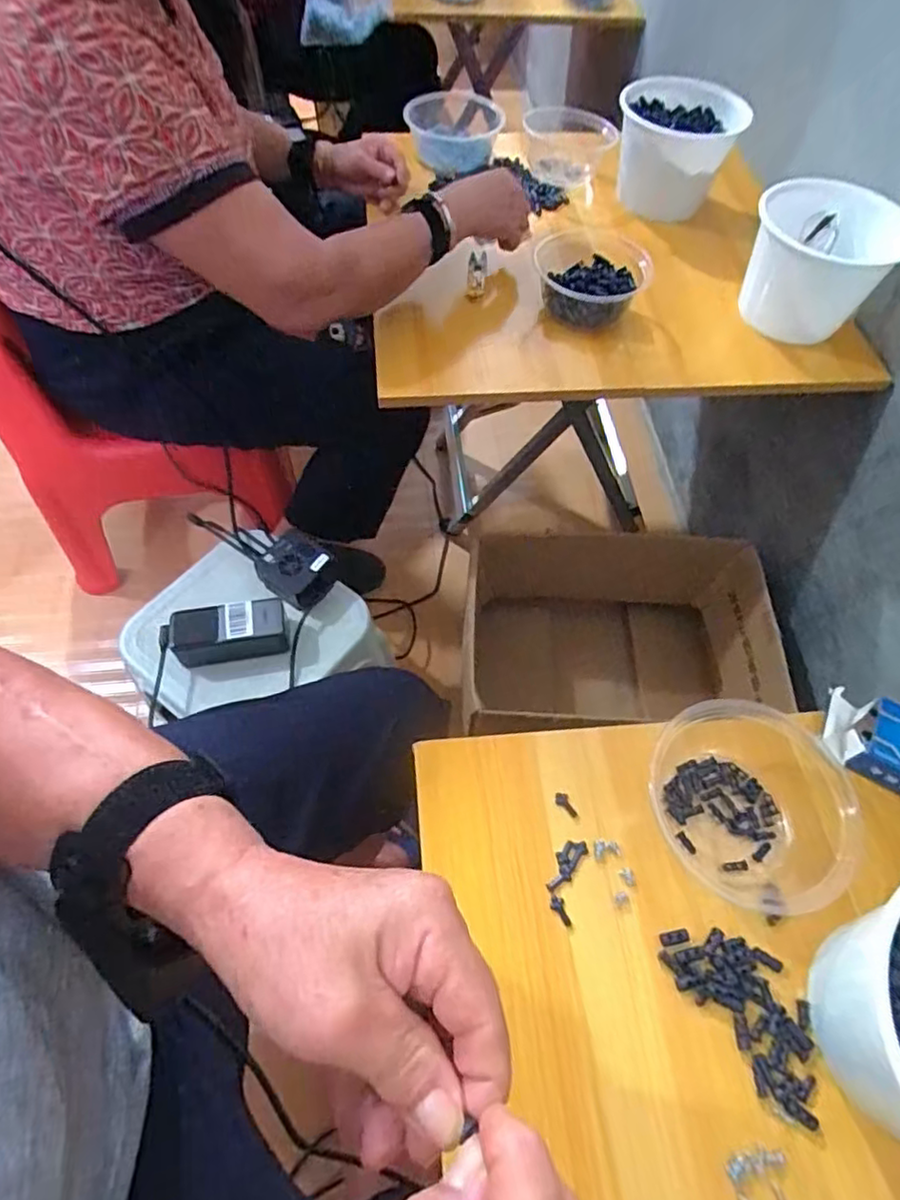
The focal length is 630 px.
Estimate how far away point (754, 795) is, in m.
0.417
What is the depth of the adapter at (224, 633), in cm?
77.1
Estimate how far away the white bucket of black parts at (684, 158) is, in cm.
86.9
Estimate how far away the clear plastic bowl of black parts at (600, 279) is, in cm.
77.2
